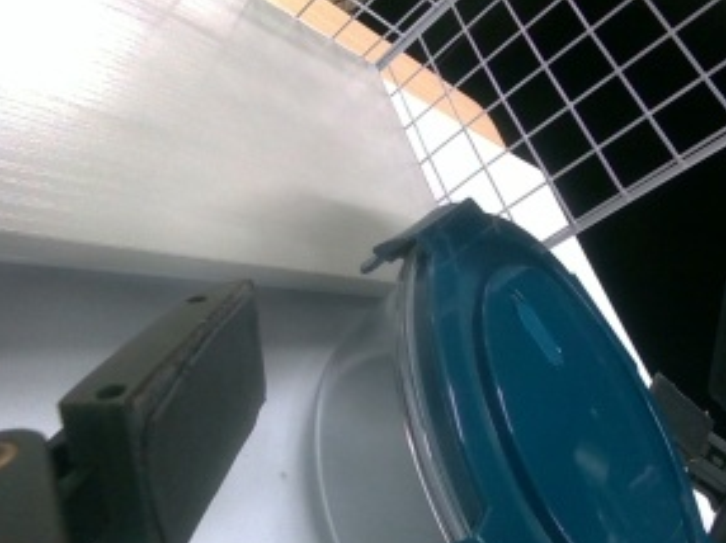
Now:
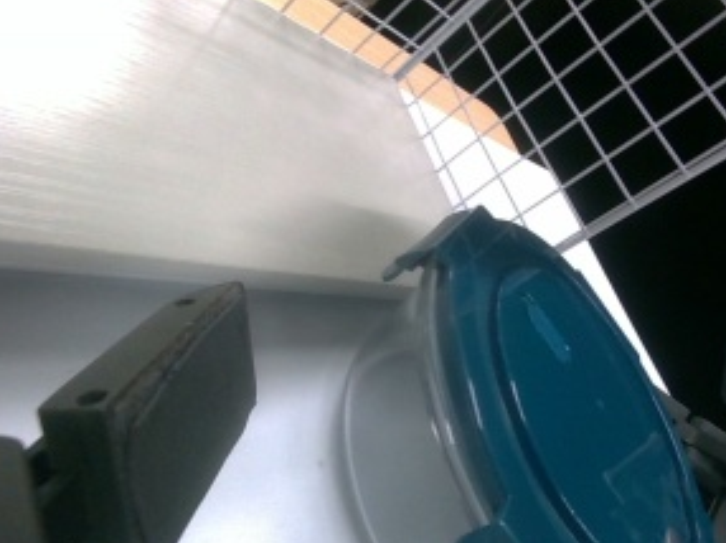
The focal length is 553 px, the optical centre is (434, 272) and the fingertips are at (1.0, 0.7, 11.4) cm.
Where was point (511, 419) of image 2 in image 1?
[496, 428]
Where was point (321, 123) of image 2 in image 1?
[299, 111]
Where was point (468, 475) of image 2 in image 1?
[444, 489]
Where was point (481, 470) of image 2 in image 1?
[458, 482]
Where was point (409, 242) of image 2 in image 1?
[389, 235]
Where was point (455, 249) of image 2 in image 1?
[437, 245]
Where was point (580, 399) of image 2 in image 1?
[571, 406]
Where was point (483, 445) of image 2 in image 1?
[462, 454]
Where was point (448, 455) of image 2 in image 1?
[423, 468]
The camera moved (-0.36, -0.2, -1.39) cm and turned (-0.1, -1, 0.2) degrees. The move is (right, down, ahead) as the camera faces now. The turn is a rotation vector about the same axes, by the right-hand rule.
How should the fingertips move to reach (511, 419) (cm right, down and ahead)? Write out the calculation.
In image 1: (496, 428)
Lens distortion: small
Corrected for the turn = (496, 428) rotated by (0.1, 1, -0.2) degrees = (506, 427)
Parallax in y = 427 − 419 = 8 px, too small to triangulate
Depth by eye ≈ 14.1 cm
Right of the camera = (x − centre x) × depth ÷ focal length = (511 − 434) × 14.1 ÷ 553 = 2.0 cm
Down from the camera = (y − centre y) × depth ÷ focal length = (419 − 272) × 14.1 ÷ 553 = 3.7 cm
From the fingertips = (right, down, depth) − fingertips = (2.0, 3.7, 14.1) − (1.0, 0.7, 11.4) = (1.0, 3.0, 2.7) cm
Would the fingertips close on that exact spot? no
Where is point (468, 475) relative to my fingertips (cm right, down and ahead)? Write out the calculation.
In image 1: (444, 489)
Lens distortion: small
Corrected for the turn = (444, 489) rotated by (0.1, 1, -0.2) degrees = (454, 488)
Parallax in x = 454 − 468 = -14 px
Pixels from centre = 454 − 434 = 20 px
Depth = (focal length × move right − pixels from centre × move ahead) ÷ parallax = (553 × (-0.36) − 20 × (-1.39)) ÷ (-14) = (-199.08 − (-27.8)) ÷ (-14) = -171.28 ÷ (-14) = 12.2 cm
Right of the camera = (x − centre x) × depth ÷ focal length = (468 − 434) × 12.2 ÷ 553 = 0.8 cm
Down from the camera = (y − centre y) × depth ÷ focal length = (475 − 272) × 12.2 ÷ 553 = 4.5 cm
From the fingertips = (right, down, depth) − fingertips = (0.8, 4.5, 12.2) − (1.0, 0.7, 11.4) = (-0.2, 3.8, 0.8) cm
Would the fingertips close on that exact spot? no
